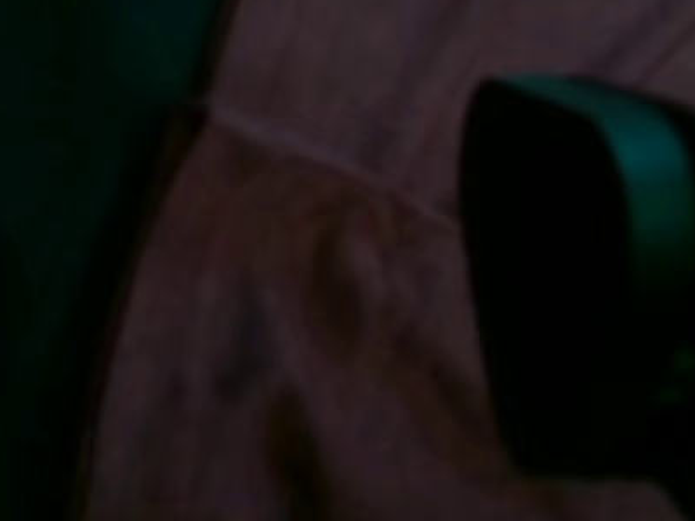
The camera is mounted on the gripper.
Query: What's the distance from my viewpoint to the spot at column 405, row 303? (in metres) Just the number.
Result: 0.215
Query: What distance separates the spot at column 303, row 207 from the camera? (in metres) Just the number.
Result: 0.200
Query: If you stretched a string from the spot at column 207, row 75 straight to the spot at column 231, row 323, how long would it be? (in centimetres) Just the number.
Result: 5.1
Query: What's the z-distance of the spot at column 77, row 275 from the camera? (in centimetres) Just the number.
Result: 17.8
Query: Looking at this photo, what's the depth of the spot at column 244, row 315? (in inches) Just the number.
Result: 7.7
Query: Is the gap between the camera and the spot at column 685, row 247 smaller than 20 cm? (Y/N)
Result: Y
